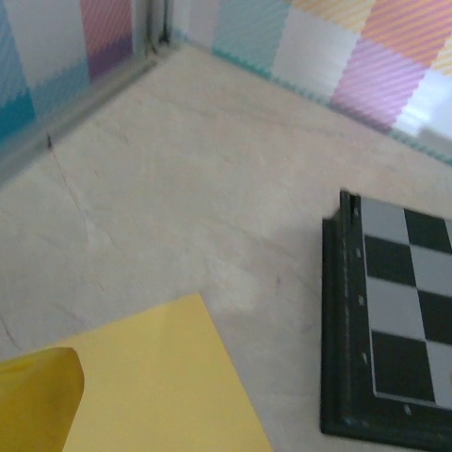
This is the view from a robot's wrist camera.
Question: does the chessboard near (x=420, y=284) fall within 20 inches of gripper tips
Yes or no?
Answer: yes

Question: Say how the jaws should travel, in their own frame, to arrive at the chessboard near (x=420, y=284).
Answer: 4.6 inches to the right, then 3.4 inches down, then 6.2 inches forward

